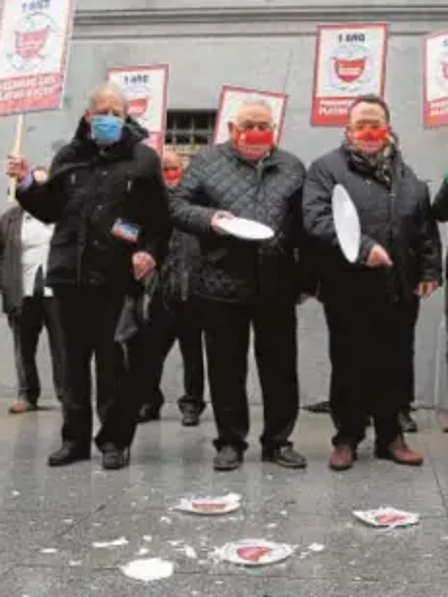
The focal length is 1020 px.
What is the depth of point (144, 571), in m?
3.568
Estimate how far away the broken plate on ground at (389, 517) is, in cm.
425.6
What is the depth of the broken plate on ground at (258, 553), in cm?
374.6
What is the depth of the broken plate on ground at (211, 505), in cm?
443.4
